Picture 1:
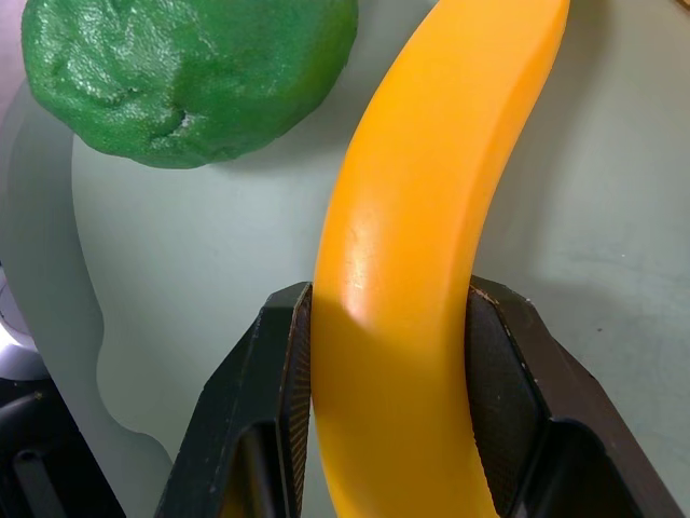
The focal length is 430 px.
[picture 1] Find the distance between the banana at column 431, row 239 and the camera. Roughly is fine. 8 cm.
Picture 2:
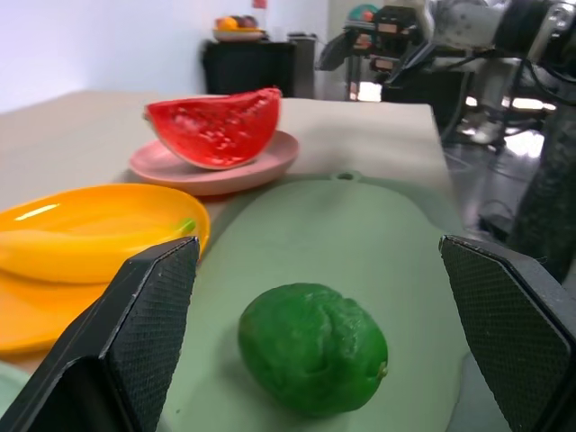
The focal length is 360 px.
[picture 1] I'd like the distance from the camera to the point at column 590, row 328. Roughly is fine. 10 cm.
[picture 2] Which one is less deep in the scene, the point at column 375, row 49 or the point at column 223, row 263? The point at column 223, row 263.
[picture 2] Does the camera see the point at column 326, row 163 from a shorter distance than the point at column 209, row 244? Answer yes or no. No.
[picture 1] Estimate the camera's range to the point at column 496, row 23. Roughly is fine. 8 cm.
